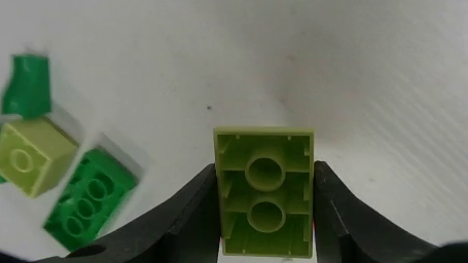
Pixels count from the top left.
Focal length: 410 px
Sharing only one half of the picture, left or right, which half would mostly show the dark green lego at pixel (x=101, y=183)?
left
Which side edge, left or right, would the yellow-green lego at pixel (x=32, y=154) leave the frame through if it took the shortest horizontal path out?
left
